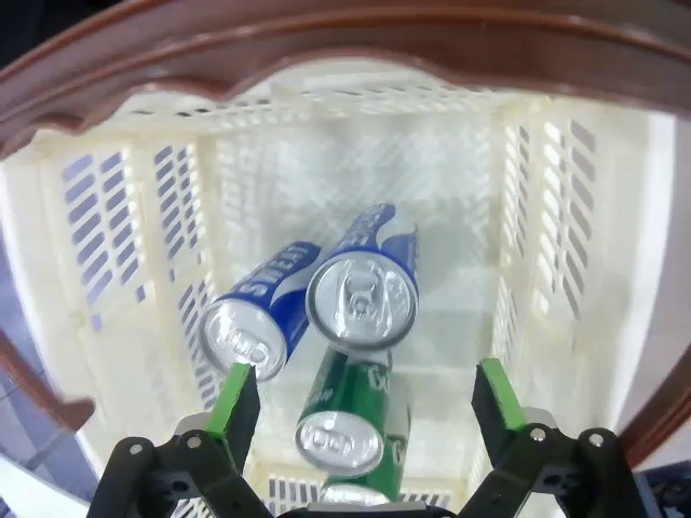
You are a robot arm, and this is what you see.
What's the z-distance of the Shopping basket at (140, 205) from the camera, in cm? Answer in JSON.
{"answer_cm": 22.1}
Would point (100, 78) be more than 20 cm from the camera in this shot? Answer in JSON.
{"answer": false}
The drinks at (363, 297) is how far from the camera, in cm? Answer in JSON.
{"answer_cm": 17.3}
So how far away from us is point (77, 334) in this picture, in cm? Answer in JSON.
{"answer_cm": 16.6}
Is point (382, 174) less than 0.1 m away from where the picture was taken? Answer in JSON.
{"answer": false}
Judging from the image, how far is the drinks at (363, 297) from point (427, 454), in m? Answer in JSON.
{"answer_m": 0.265}
